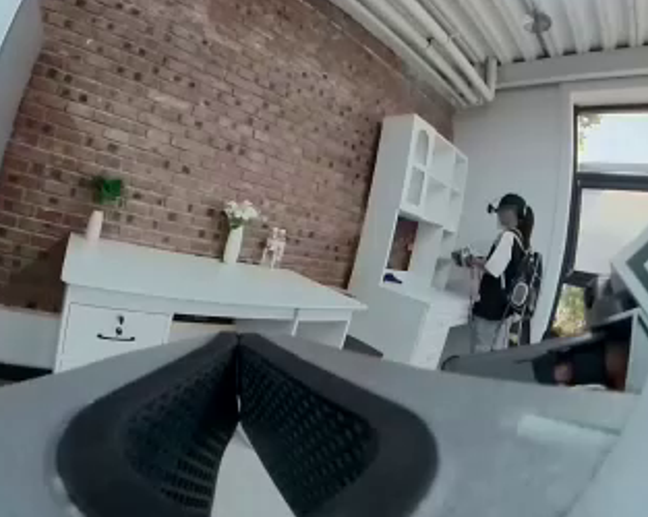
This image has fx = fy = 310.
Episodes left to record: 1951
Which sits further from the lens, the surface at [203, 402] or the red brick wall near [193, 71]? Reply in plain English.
Of the red brick wall near [193, 71] and the surface at [203, 402], the one with the larger depth is the red brick wall near [193, 71].
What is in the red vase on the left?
The vase is white; it holds a green plant.
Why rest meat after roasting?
Resting lets the meat hold on to more of its juices when it is cut.
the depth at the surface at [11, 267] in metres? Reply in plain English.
Relative to the camera, the surface at [11, 267] sits at a depth of 0.90 m.
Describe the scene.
A room seen at a tilt has a white desk with vases against a brick wall, and a tall white shelf unit beside it. A person with a backpack stands near the shelves, close to a window. Dark, perforated gripper fingers are in the foreground.
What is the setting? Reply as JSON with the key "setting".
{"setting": "indoor room with white furniture"}
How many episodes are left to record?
1951 episodes
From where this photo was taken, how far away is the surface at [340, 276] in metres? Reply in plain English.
From the look of it, the surface at [340, 276] is 2.34 m from the camera.
